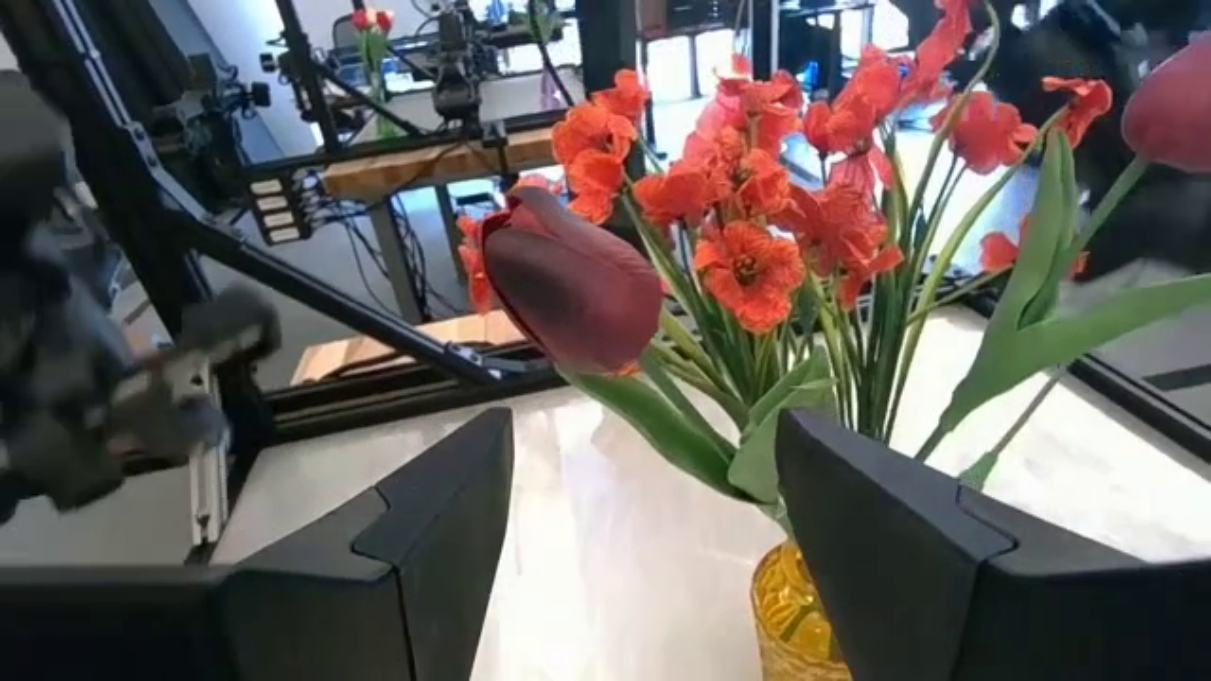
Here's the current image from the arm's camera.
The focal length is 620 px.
What's the overall length of the bloom at column 574, row 282? Use mm. No need to be exact. Format: JSON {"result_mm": 44}
Out of the leaf at column 805, row 386 and the bloom at column 574, row 282, which is closer in? Format: JSON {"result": "bloom"}
Tell me if the bloom at column 574, row 282 would slide into a 60 mm opening without touching the sides. Format: JSON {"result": true}
